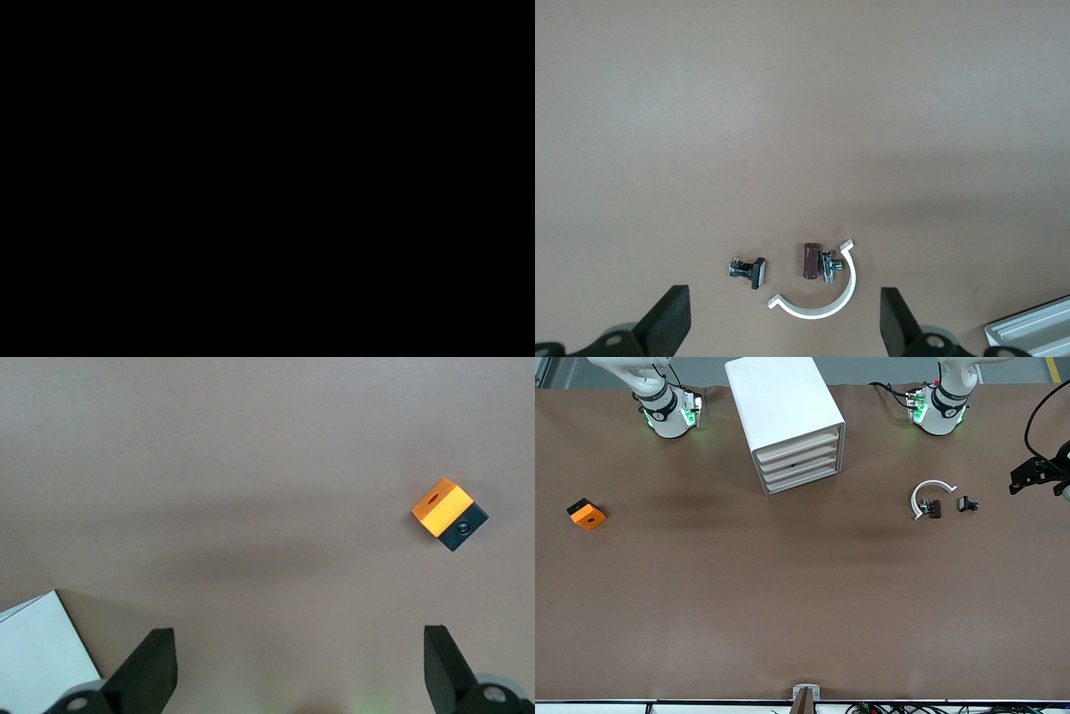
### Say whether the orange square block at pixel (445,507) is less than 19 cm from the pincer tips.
no

